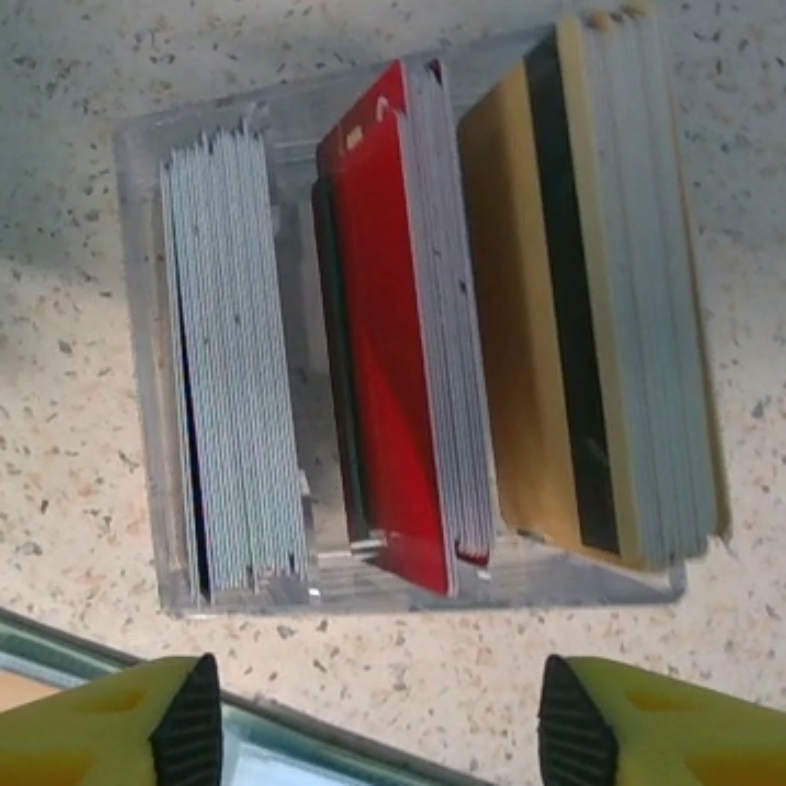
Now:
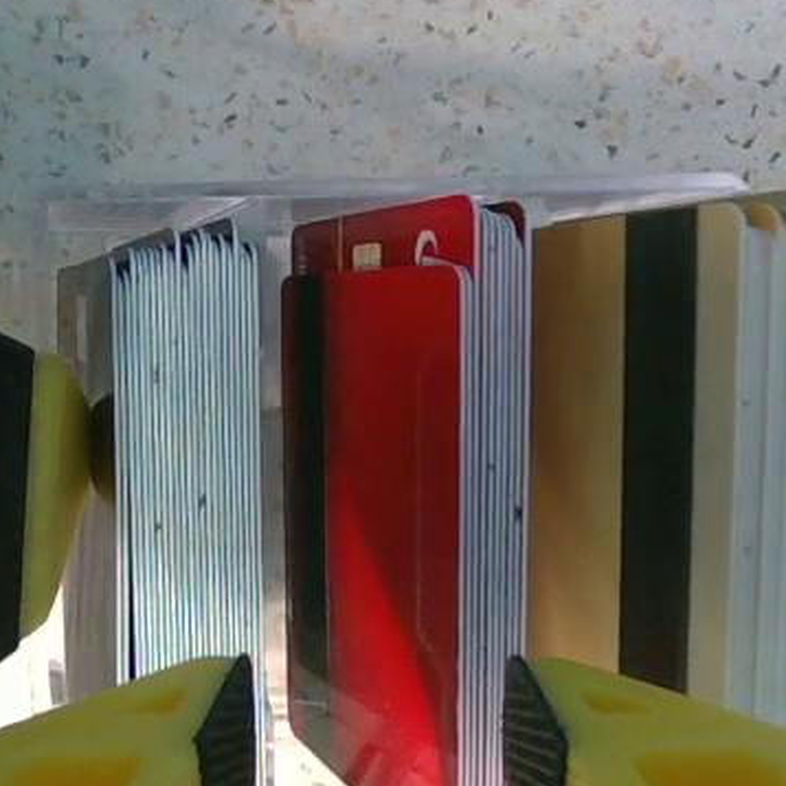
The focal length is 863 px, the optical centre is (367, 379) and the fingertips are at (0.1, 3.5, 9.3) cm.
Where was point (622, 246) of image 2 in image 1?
[526, 91]
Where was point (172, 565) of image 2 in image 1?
[220, 369]
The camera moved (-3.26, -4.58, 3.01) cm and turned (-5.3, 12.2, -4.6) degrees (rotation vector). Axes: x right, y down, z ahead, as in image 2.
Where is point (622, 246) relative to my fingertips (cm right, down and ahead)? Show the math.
Match in image 1: (526, 91)
Lens distortion: small
Corrected for the turn = (526, 91) rotated by (5.3, -12.2, 4.6) degrees = (369, 12)
Shift in x = 369 − 622 = -253 px
Pixels from centre = 369 − 367 = 2 px
Depth = (focal length × move right − pixels from centre × move ahead) / shift = (863 × (-3.26) − 2 × 3.01) / (-253) = (-2813.38 − 6.02) / (-253) = -2819.4 / (-253) = 11.1 cm
Right of the camera = (x − centre x) × depth / focal length = (622 − 367) × 11.1 / 863 = 3.3 cm
Down from the camera = (y − centre y) × depth / focal length = (246 − 379) × 11.1 / 863 = -1.7 cm
Offset = (right, down, depth) − fingertips = (3.3, -1.7, 11.1) − (0.1, 3.5, 9.3) = (3.2, -5.2, 1.8) cm
Is that point where the fingertips would close? no
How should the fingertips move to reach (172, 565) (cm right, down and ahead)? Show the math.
Match in image 1: (220, 369)
Lens distortion: small
Corrected for the turn = (220, 369) rotated by (5.3, -12.2, 4.6) degrees = (24, 265)
Shift in y = 265 − 565 = -300 px
Pixels from centre = 265 − 379 = -114 px
Depth = (focal length × move down − pixels from centre × move ahead) / shift = (863 × (-4.58) − (-114) × 3.01) / (-300) = (-3952.54 − (-343.14)) / (-300) = -3609.4 / (-300) = 12.0 cm
Right of the camera = (x − centre x) × depth / focal length = (172 − 367) × 12.0 / 863 = -2.7 cm
Down from the camera = (y − centre y) × depth / focal length = (565 − 379) × 12.0 / 863 = 2.6 cm
Offset = (right, down, depth) − fingertips = (-2.7, 2.6, 12.0) − (0.1, 3.5, 9.3) = (-2.8, -0.9, 2.7) cm
Is that point where the fingertips would close? no
